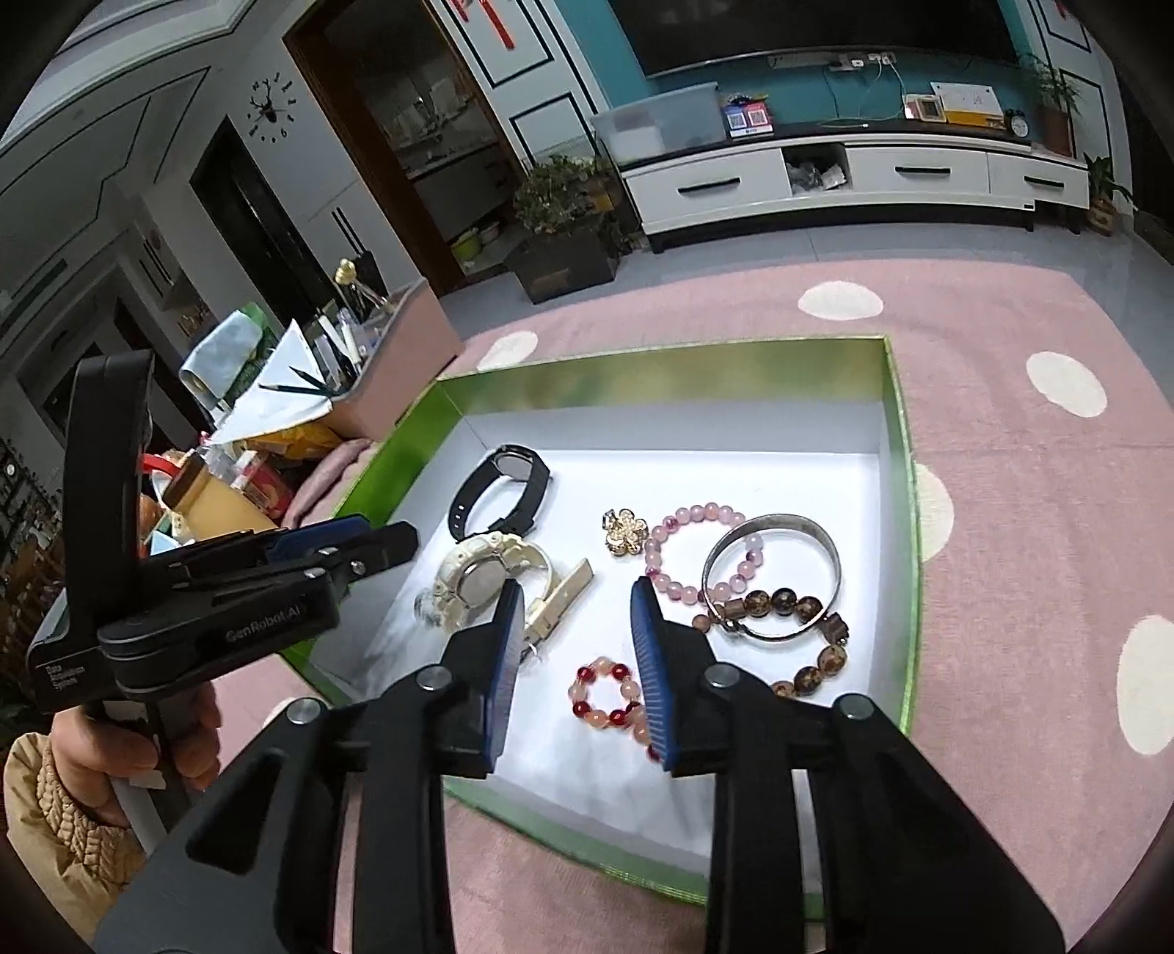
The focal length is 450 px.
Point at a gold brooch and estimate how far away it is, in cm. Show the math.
Position in the image: (626, 533)
Opposite edges: (622, 508), (629, 556)
Apparent span = √((629 − 622)² + (556 − 508)²) = 49 px
True span ≈ 2.4 cm
Distance from the camera = focal length × true span / apparent span = 450 × 2.4 / 49 = 22.0 cm
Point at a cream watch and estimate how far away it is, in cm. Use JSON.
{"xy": [485, 577], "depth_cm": 22.7}
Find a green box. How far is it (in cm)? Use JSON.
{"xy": [899, 412], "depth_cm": 12.8}
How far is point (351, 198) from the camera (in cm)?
205.5
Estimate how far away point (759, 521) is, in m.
0.195
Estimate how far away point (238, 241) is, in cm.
249.5
